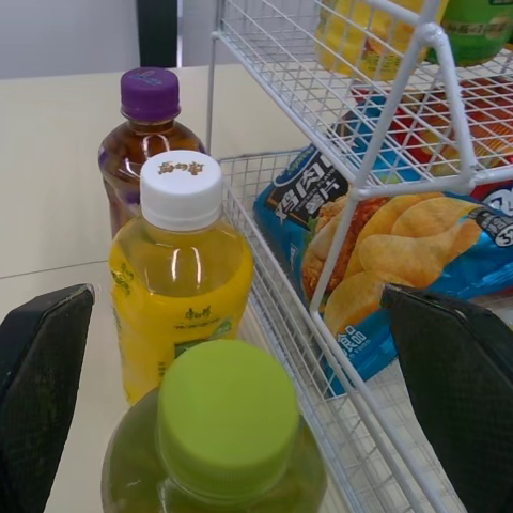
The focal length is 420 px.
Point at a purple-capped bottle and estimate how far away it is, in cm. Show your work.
Location: (150, 133)
Edges: (98, 157), (198, 138)
Span in the image = √((198 - 98)² + (157 - 138)²) = 102 px
Physical span ≈ 5.6 cm
Depth = focal length · physical span / span in the image = 420 · 5.6 / 102 = 23.1 cm
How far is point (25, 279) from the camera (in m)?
0.319
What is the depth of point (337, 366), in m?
0.210
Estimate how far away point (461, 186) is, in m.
0.112
